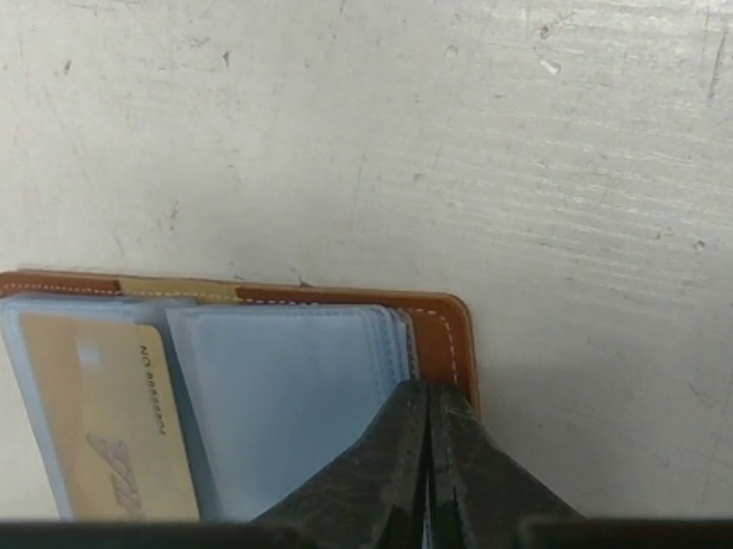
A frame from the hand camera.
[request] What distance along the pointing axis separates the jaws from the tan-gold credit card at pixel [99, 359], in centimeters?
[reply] 3.0
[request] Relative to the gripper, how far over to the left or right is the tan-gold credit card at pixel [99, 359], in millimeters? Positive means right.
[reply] -85
